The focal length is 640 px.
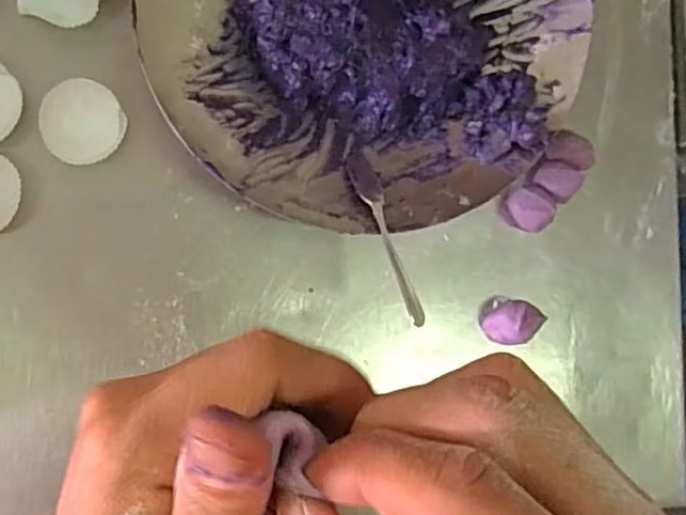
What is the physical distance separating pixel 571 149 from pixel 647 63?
0.106 m

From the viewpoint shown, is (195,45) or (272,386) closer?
(272,386)

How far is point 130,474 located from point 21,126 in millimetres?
369

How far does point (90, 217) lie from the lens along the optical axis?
1.467ft

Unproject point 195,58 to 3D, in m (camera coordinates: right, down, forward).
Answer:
(-0.106, -0.140, 0.441)

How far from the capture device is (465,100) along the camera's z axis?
1.595ft

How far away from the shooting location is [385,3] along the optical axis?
45.3 centimetres

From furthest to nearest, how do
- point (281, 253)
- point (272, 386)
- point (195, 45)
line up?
1. point (281, 253)
2. point (195, 45)
3. point (272, 386)

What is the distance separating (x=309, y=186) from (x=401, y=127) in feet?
0.283

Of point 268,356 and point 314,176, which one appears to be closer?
point 268,356

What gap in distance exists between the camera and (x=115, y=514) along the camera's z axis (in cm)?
14.4

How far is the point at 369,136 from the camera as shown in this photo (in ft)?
1.579

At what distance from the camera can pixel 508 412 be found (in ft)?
0.465

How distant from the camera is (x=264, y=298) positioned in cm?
48.6

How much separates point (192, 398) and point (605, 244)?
0.471m

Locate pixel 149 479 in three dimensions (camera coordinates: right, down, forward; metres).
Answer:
(-0.046, 0.052, 0.146)

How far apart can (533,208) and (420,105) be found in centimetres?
11.8

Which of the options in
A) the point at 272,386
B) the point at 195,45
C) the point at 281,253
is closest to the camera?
the point at 272,386

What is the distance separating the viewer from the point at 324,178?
1.494 feet

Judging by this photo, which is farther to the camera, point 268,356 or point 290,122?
point 290,122

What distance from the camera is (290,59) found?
1.470ft

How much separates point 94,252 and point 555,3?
0.379 m

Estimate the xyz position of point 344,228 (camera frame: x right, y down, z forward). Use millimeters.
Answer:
(-3, -20, 442)
